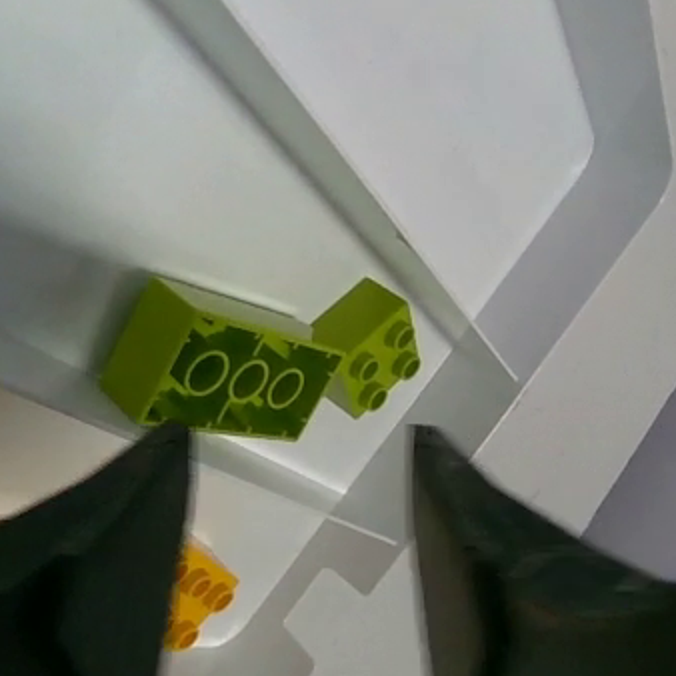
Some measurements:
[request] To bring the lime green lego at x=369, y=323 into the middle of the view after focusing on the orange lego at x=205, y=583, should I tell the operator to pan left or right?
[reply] right
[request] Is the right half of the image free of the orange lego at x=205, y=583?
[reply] yes
